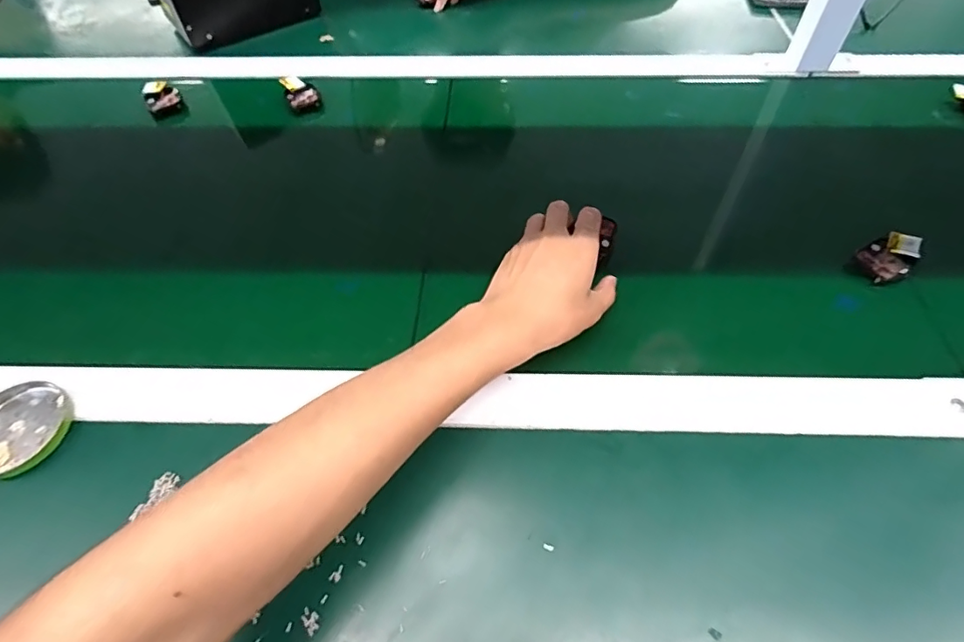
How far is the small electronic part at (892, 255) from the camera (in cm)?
44.0
